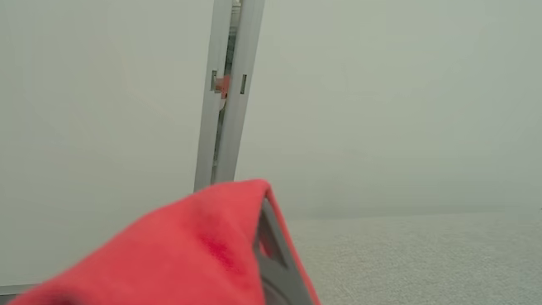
Measured from the camera, is pixel <21, 149> farther than pixel <334, 130>? Answer: no
How far is pixel <140, 188> from where the picture was taken (centimeters)? Answer: 72.0 centimetres
Which is farther from the spot the photo was taken from, pixel <254, 46> or pixel <515, 12>? Answer: pixel <515, 12>
If I'm looking through this camera, how far away is pixel <418, 188> (centimeters)? Answer: 98.3 centimetres
camera to pixel <143, 66> distance pls
In centimeters, please. Answer: 64.9 centimetres
Measure pixel <143, 66> to pixel <254, 46>, straight line. In centimeters, please. Answer: 19.5 centimetres
